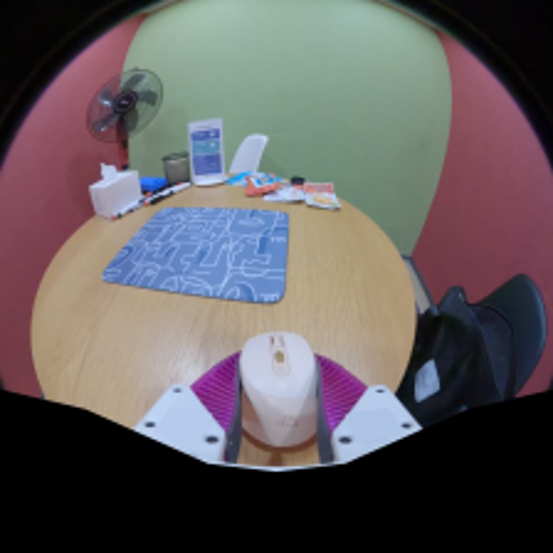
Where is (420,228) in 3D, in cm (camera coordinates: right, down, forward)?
(115.4, -38.0, 141.9)

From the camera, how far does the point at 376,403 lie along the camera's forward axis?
0.083 meters

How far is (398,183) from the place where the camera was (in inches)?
47.96

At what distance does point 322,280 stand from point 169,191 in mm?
477

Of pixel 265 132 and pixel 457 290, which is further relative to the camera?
pixel 265 132

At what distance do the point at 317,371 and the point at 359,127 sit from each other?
4.572 ft

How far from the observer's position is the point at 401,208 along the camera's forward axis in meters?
1.337

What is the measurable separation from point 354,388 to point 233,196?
1.658 feet

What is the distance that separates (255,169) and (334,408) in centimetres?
93.8

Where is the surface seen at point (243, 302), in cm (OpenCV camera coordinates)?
(-4.1, 3.2, 26.1)

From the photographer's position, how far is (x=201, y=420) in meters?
0.072

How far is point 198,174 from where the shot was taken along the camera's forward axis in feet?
1.794

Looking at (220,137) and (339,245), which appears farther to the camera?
(220,137)

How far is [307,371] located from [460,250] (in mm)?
1419

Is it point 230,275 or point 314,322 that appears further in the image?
point 230,275

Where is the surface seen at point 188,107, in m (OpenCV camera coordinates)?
(-0.553, -1.058, 0.946)

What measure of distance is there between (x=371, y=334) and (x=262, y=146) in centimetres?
89.5

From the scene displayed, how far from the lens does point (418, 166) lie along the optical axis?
1100 millimetres

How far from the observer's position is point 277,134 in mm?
1100

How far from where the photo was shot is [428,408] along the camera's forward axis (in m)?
0.263

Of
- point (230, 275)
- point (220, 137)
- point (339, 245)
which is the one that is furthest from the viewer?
point (220, 137)

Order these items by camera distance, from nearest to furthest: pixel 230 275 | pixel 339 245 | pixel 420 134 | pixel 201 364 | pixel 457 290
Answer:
pixel 201 364
pixel 230 275
pixel 339 245
pixel 457 290
pixel 420 134

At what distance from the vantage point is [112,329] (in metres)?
0.206
